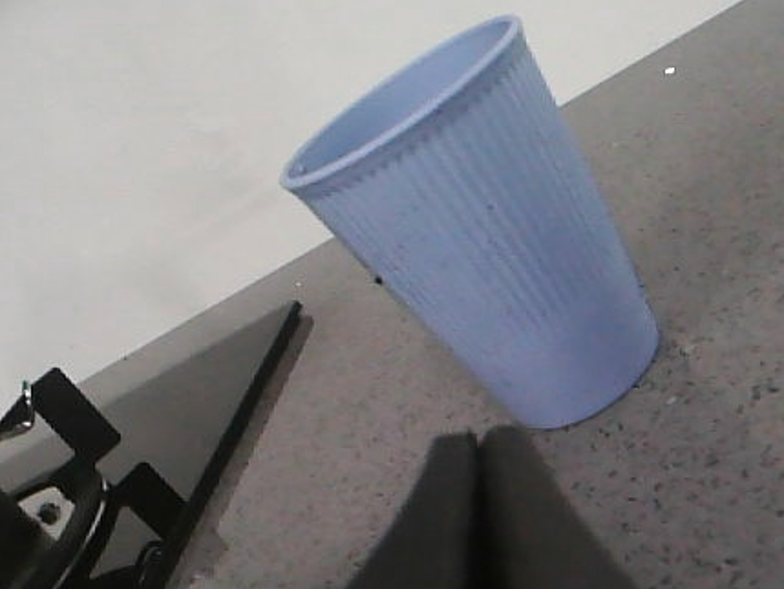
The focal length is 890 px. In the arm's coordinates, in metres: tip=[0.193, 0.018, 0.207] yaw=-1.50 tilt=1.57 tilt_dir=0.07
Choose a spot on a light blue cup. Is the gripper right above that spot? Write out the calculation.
Light blue cup: at (474, 225)
Going straight down, the gripper lands: below the image
Error right in the image ≈ -0.005 m
Error up in the image ≈ 0.119 m
Image right, in the arm's axes = (cos(yaw), sin(yaw)) = (cos(-1.50), sin(-1.50)) = (0.071, -0.997)
Image up, in the arm's axes = (-sin(yaw), cos(yaw)) = (0.997, 0.071)
Move = error right · image right + error up · image up = -0.005 · (0.071, -0.997) + 0.119 · (0.997, 0.071) = (0.118, 0.013) m
Target = tip + move = (0.193, 0.018) + (0.118, 0.013) = (0.311, 0.031) m
Length of the move = √(0.118² + 0.013²) = 0.119 m
Lined up (within 0.02 m)? 0.119 ≥ 0.02, so no
